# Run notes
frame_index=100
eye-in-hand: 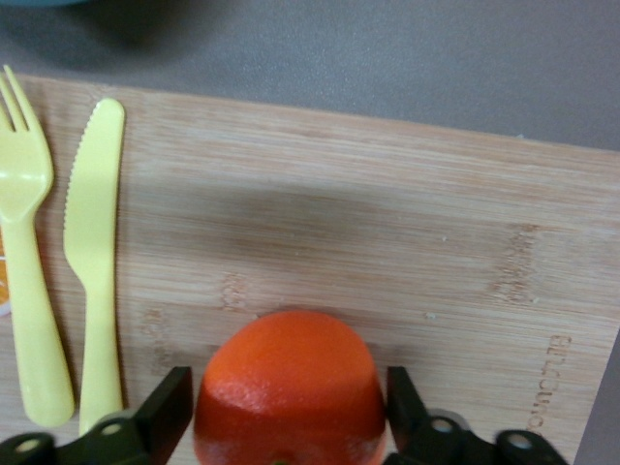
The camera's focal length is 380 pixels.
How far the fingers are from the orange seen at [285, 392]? The fingertips are 0.043m from the orange seen at [285, 392].
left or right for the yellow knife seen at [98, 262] For the yellow knife seen at [98, 262], it's left.
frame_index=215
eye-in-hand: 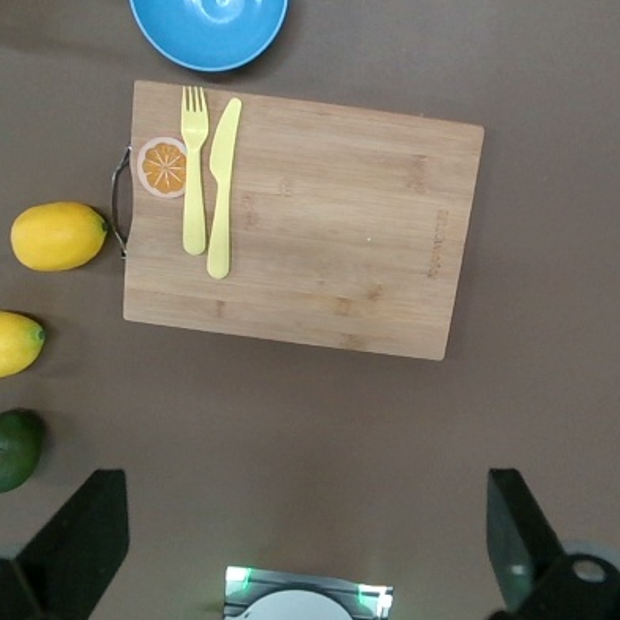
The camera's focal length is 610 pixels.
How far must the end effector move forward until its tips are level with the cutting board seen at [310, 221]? 0.438m ahead.
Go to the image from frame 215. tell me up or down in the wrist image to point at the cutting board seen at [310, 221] Should be up.
